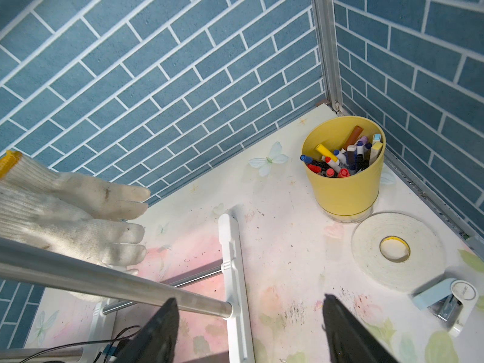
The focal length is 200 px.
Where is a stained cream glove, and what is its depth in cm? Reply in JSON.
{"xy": [110, 201], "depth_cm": 23.8}
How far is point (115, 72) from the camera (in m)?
0.450
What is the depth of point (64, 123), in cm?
49.1
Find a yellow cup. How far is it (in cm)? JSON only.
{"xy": [346, 197], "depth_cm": 32.1}
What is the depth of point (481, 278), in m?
0.282
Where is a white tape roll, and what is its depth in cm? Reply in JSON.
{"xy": [403, 274], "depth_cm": 31.8}
